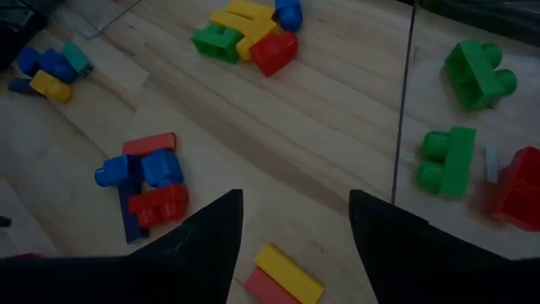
Estimate the left/right move needed to align the gripper with the red block at pixel (274, 50). I need it in centimeters.
left by 0.9 centimetres
Where along the depth axis is the red block at pixel (274, 50), counting from the camera?
A. 33.8 centimetres
B. 18.3 centimetres
A
If the gripper moves 30 centimetres in the direction it points, is it still short of the green brick at pixel (483, 84), or not?
A. No
B. Yes
A
alignment move for the green brick at pixel (483, 84)?
A. right by 19.1 centimetres, up by 2.6 centimetres
B. left by 19.1 centimetres, up by 2.6 centimetres
C. left by 19.1 centimetres, down by 2.6 centimetres
D. right by 19.1 centimetres, down by 2.6 centimetres
A
Up or down in my own frame, to aim at the red block at pixel (274, 50)?
A. up
B. down
A
